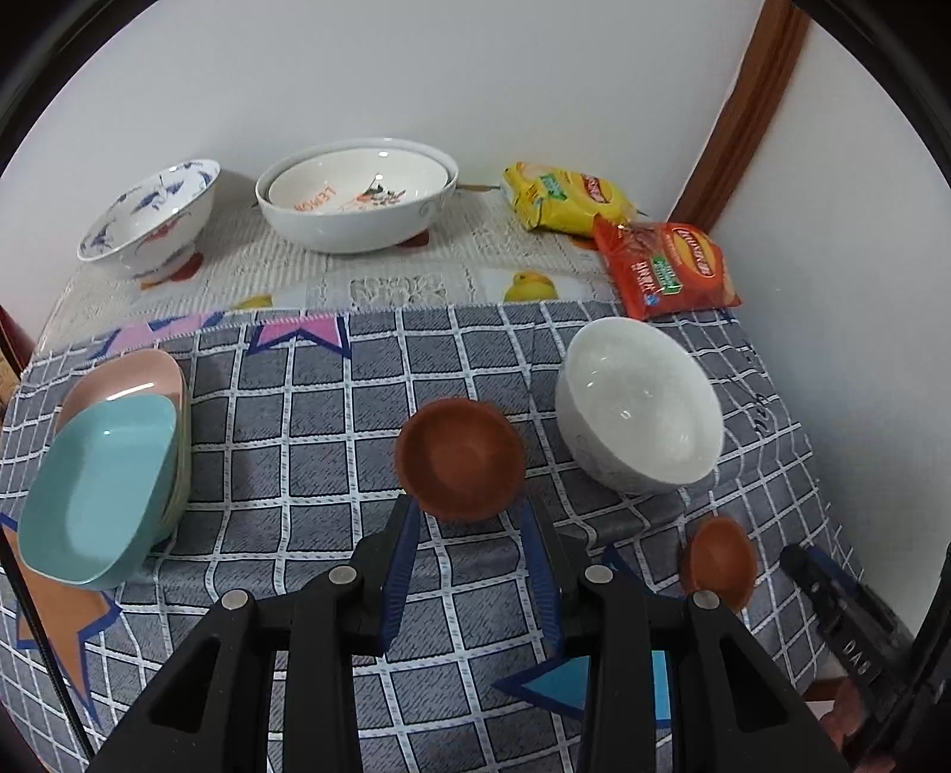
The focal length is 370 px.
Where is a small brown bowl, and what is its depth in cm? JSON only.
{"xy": [460, 455], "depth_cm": 21.8}
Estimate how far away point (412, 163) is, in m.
0.332
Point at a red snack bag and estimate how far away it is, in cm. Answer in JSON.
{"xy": [661, 267], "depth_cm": 30.3}
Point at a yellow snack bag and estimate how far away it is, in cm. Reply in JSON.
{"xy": [546, 197], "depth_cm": 33.3}
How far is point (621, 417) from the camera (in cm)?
24.4
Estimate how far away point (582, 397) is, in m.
0.238
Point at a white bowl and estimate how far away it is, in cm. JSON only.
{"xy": [639, 409], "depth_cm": 24.6}
